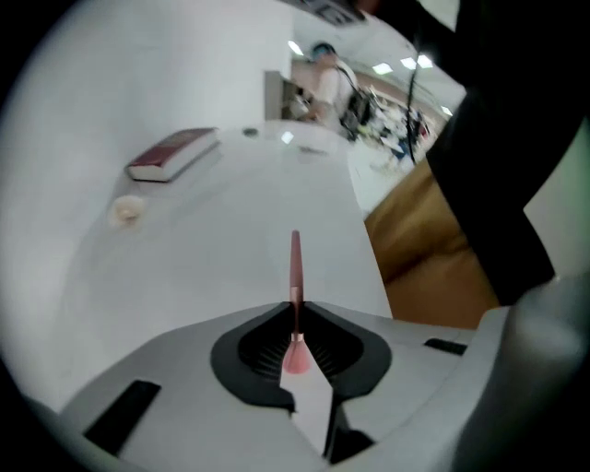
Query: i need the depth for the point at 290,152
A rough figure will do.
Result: approx. 36 centimeters
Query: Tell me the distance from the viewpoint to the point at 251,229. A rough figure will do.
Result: approx. 19 centimeters
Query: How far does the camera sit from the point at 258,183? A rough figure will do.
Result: approx. 25 centimeters
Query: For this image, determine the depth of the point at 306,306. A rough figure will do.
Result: approx. 9 centimeters
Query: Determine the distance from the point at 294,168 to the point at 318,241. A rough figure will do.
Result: approx. 20 centimeters
